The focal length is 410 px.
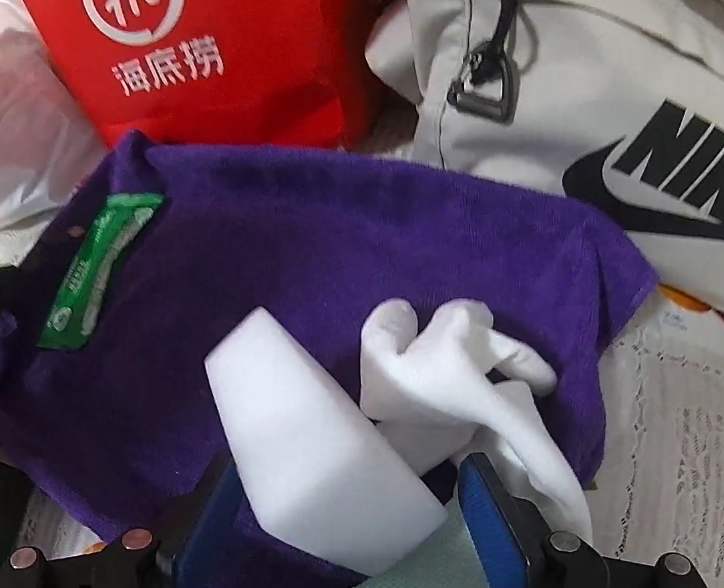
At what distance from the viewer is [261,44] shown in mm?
202

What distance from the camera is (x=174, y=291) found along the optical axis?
0.213 m

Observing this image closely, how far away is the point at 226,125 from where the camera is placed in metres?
0.253

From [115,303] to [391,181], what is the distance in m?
0.171

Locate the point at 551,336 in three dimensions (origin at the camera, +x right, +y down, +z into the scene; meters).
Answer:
(0.076, 0.015, 0.153)

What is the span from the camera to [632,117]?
0.442 feet

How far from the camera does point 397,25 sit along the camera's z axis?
0.652 feet

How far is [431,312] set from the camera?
185 millimetres

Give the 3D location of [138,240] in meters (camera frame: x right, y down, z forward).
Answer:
(-0.146, -0.039, 0.242)

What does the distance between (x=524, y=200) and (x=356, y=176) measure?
0.086 m

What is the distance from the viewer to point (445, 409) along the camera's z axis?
11.1 cm

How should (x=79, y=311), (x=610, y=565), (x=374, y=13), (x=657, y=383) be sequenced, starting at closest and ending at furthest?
(x=610, y=565) → (x=657, y=383) → (x=79, y=311) → (x=374, y=13)

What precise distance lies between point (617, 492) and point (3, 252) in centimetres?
50.2

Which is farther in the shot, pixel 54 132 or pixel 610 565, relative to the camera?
pixel 54 132

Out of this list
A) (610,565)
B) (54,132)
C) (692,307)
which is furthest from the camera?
(54,132)

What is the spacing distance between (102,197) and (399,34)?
0.767ft

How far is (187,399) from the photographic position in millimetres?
173

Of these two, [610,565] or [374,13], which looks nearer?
[610,565]

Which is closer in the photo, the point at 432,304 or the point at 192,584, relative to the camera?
the point at 192,584

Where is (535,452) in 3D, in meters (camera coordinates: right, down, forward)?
(0.046, 0.040, 0.095)

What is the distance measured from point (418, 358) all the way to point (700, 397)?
0.156m

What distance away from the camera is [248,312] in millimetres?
198

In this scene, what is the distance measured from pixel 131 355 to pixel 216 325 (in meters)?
0.051
